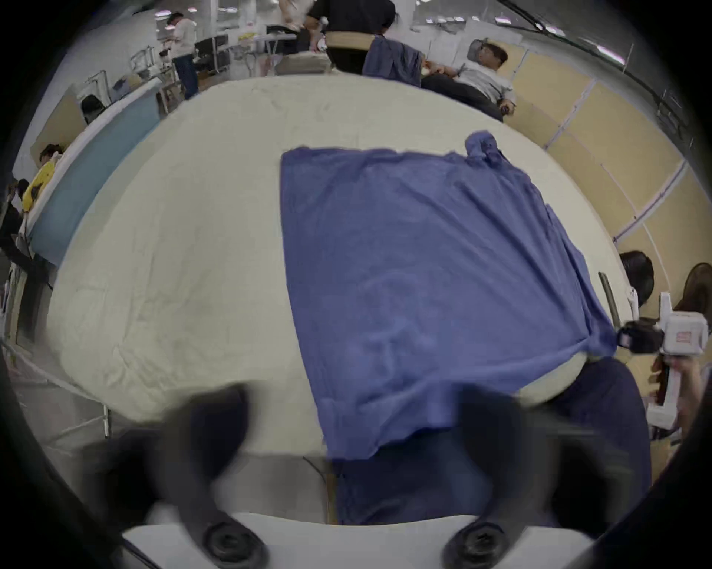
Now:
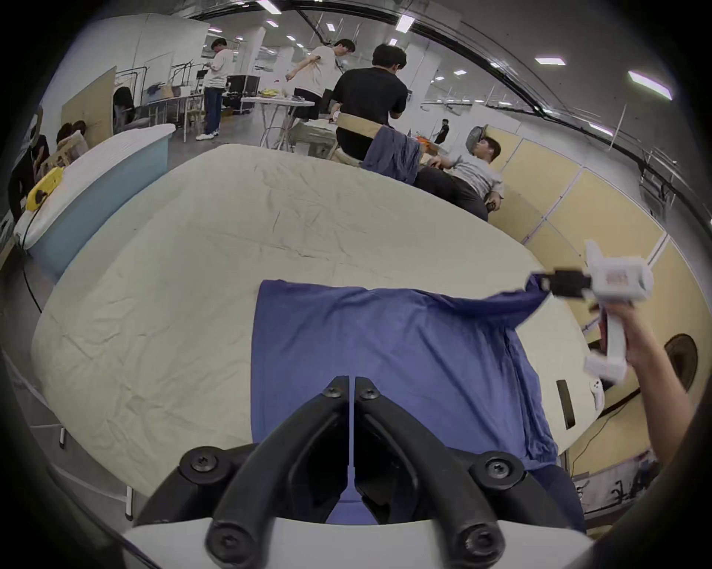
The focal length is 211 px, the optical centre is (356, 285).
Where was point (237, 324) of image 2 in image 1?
[261, 190]
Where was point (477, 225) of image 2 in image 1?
[494, 124]
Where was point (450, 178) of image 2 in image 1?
[457, 84]
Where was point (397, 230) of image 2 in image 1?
[414, 114]
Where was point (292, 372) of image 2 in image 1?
[331, 220]
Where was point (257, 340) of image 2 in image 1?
[286, 198]
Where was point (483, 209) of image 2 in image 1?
[497, 112]
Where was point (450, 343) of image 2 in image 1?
[494, 201]
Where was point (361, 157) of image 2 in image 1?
[358, 71]
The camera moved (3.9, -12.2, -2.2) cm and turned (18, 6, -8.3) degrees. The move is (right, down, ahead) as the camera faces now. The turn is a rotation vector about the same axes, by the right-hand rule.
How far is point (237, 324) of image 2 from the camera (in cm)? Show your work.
Same point in image 1: (261, 190)
Lens distortion: too large to triangulate
Depth ≈ 27.6 cm
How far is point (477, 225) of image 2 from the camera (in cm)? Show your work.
Same point in image 1: (494, 124)
Lens distortion: too large to triangulate
Depth ≈ 95.0 cm
